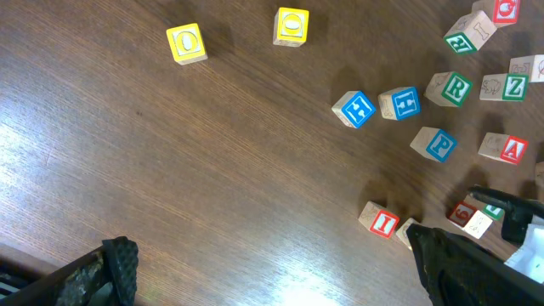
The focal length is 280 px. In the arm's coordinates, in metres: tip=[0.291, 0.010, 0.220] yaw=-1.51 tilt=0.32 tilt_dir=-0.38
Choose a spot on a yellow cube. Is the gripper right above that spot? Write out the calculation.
Yellow cube: pixel (185, 42)
Going straight down, the gripper lands at: (244, 149)
Gap right in the picture ≈ -0.056 m
Gap up in the picture ≈ 0.110 m
Picture right, in the arm's axes = (cos(yaw), sin(yaw)) = (cos(-1.51), sin(-1.51)) = (0.061, -0.998)
Picture up, in the arm's axes = (-sin(yaw), cos(yaw)) = (0.998, 0.061)
Move = gap right × picture right + gap up × picture up = -0.056 × (0.061, -0.998) + 0.110 × (0.998, 0.061) = (0.106, 0.063) m
New position = tip + move = (0.291, 0.010) + (0.106, 0.063) = (0.397, 0.073) m
Length of the move = √(0.106² + 0.063²) = 0.123 m
Lined up (within 0.02 m)? 0.123 ≥ 0.02, so no
